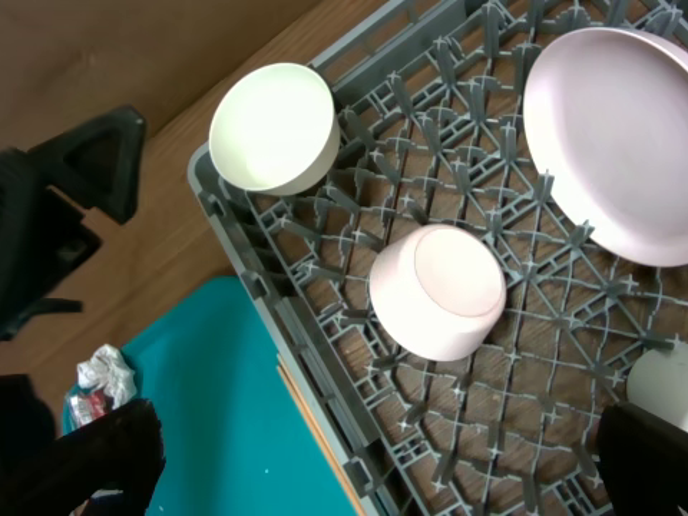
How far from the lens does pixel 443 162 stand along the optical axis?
47.5 cm

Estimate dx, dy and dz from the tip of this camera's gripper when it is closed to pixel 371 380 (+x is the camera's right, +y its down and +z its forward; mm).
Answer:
(22, 90, 379)

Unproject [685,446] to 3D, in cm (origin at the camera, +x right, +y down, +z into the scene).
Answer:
(5.3, 2.9, 6.8)

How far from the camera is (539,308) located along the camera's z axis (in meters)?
0.426

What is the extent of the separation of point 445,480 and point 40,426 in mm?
323

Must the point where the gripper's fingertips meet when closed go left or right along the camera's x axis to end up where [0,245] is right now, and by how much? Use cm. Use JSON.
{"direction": "left", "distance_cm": 14.8}

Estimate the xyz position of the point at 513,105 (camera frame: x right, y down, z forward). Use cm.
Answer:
(17.3, -15.5, 46.0)

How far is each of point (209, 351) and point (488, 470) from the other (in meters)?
0.327

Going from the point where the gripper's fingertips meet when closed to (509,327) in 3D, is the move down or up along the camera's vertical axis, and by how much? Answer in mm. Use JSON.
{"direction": "down", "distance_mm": 32}

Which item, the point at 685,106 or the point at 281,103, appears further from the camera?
the point at 281,103

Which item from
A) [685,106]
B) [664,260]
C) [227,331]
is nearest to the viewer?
[685,106]

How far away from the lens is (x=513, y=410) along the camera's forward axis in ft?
1.391

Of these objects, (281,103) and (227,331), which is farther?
(227,331)

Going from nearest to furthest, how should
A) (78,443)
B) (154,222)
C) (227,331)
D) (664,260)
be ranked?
1. (78,443)
2. (664,260)
3. (227,331)
4. (154,222)

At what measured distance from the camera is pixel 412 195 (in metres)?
0.484

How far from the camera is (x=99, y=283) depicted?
62.4cm

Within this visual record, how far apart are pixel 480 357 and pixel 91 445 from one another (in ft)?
1.341

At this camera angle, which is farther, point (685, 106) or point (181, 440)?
point (181, 440)

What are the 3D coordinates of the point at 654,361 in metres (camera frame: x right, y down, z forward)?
(0.254, 0.085, 0.360)

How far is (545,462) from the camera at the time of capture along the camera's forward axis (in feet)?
1.337

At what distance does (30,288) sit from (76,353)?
1.426ft

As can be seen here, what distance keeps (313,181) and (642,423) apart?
1.164ft

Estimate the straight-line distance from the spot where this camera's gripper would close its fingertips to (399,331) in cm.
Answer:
28.5

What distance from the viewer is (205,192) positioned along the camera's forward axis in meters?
0.476

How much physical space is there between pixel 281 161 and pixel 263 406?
0.878 feet

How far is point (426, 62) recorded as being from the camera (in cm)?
50.0

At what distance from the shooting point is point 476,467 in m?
0.426
